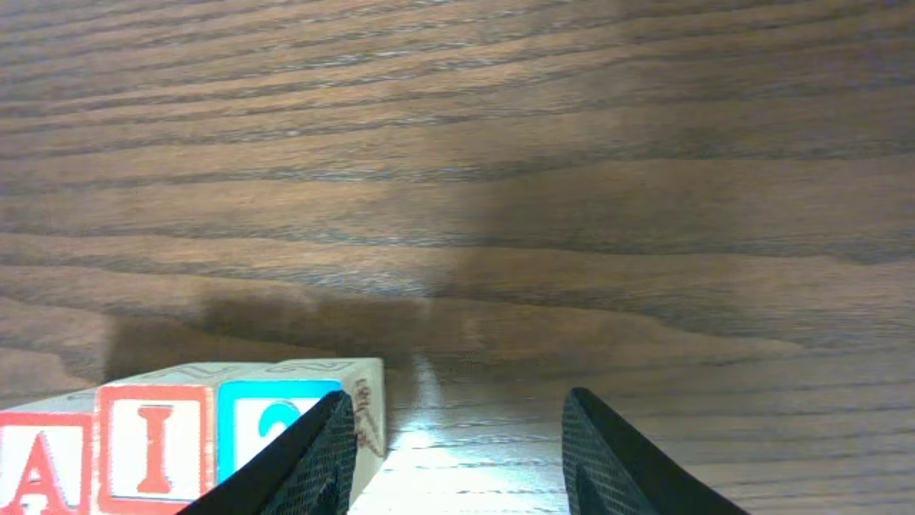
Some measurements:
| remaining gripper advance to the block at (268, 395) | 0.7 centimeters |
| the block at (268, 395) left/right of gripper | left |
